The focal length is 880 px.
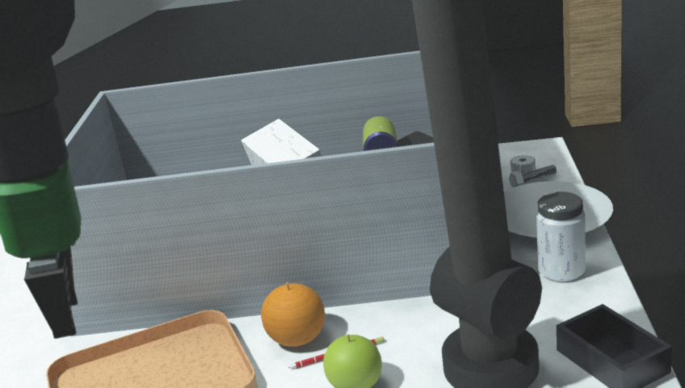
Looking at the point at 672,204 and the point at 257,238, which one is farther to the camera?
the point at 672,204

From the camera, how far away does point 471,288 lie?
0.953 m

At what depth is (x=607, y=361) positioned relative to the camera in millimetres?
972

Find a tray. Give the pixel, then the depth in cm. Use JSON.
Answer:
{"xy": [615, 345], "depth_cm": 104.5}

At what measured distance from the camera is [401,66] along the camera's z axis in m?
1.462

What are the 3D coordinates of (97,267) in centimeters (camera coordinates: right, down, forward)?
(-32.7, 9.9, 117.5)

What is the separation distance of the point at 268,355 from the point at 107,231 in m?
0.265

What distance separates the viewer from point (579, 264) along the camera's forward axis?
1.175m

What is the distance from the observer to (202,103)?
1.488 metres

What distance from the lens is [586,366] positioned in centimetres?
101.0

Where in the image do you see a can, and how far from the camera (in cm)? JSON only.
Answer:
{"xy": [379, 134], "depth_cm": 132.1}

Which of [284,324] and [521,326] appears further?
[284,324]

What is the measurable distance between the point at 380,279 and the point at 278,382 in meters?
0.208

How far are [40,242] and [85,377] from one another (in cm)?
57.1

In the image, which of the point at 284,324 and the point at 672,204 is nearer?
the point at 284,324

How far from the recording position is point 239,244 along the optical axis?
116.1 cm

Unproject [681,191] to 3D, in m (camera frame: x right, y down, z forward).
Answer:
(1.039, -0.006, 2.700)

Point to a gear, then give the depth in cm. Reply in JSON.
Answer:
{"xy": [523, 163], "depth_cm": 148.5}

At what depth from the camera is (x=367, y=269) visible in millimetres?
1179

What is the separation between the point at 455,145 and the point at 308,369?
37.3 centimetres
